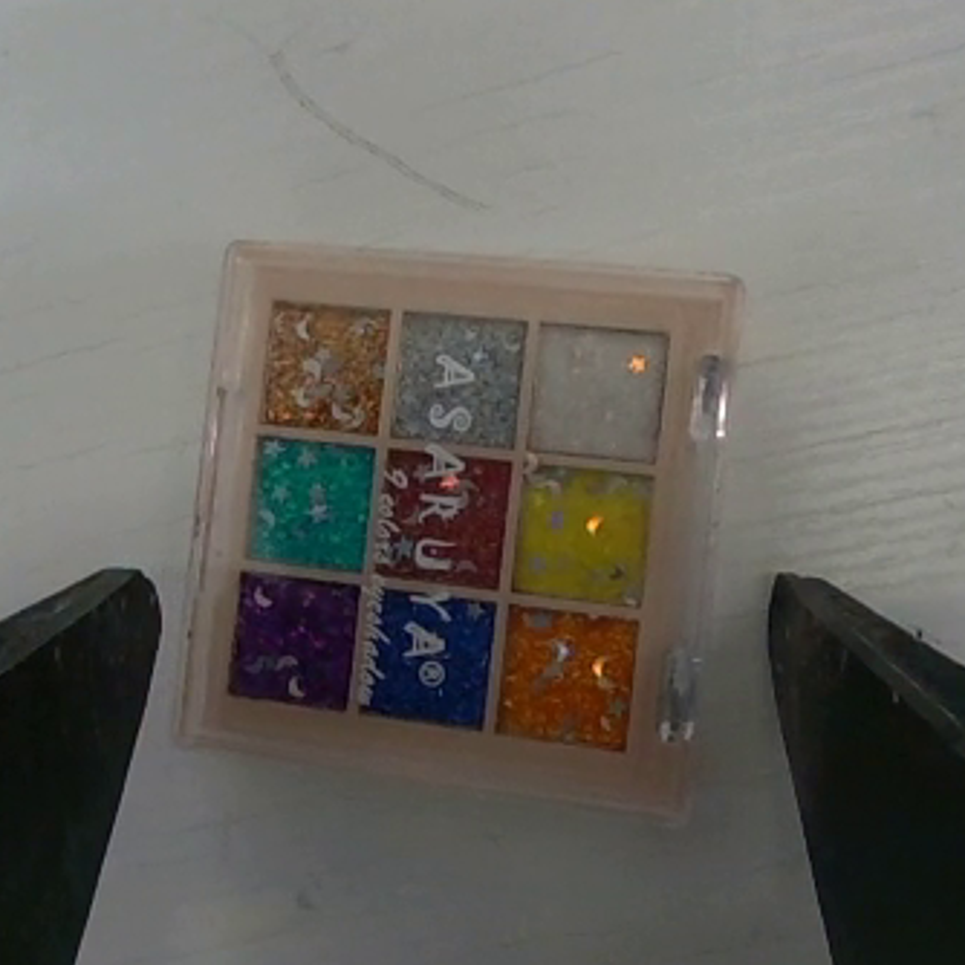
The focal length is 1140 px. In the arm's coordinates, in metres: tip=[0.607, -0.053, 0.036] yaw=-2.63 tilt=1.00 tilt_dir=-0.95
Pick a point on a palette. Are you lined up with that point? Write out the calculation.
Palette: pixel (452, 530)
Where the gripper would land if lowered straight down: (465, 603)
Gap right in the image ~ -0.003 m
Gap up in the image ~ 0.010 m
Image right, in the arm's axes = (cos(yaw), sin(yaw)) = (cos(-2.63), sin(-2.63)) = (-0.872, -0.490)
Image up, in the arm's axes = (-sin(yaw), cos(yaw)) = (0.490, -0.872)
Move = gap right * image right + gap up * image up = -0.003 * (-0.872, -0.490) + 0.010 * (0.490, -0.872) = (0.008, -0.007) m
New position = tip + move = (0.607, -0.053) + (0.008, -0.007) = (0.615, -0.060) m
Length of the move = sqrt(0.008**2 + (-0.007)**2) = 0.011 m
Lined up (within 0.02 m)? 0.011 < 0.02, so yes
